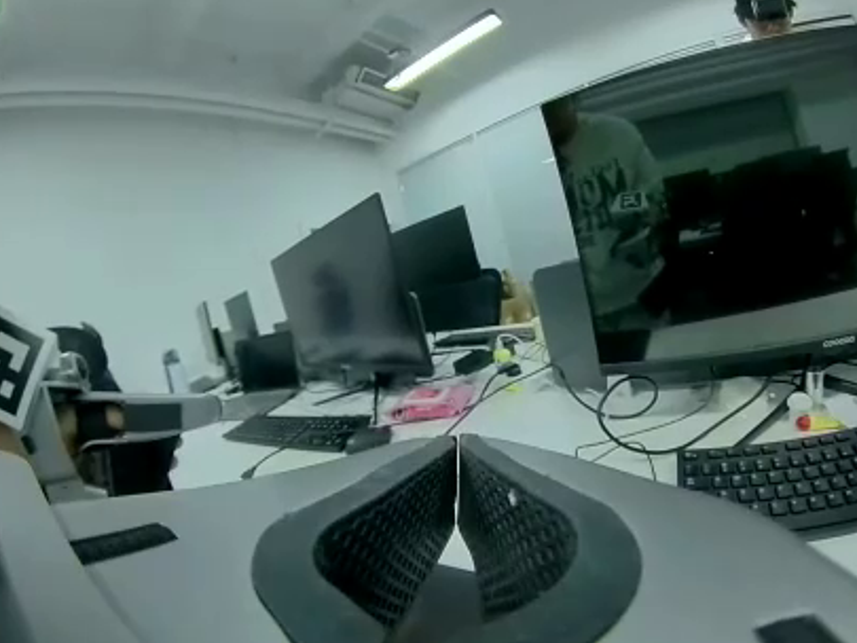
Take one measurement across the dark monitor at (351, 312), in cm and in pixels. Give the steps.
Physical span ≈ 35.8 cm
Endpoints: (325, 226), (369, 372)
Apparent span = √((369 − 325)² + (372 − 226)²) = 152 px
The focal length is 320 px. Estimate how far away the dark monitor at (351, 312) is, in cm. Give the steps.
Depth = focal length × physical span / apparent span = 320 × 35.8 / 152 = 75.4 cm
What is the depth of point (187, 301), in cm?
211.0
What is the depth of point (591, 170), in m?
0.35
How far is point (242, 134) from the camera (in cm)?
262.7
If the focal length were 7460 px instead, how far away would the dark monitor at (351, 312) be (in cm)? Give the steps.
Depth = focal length × physical span / apparent span = 7460 × 35.8 / 152 = 1757.0 cm
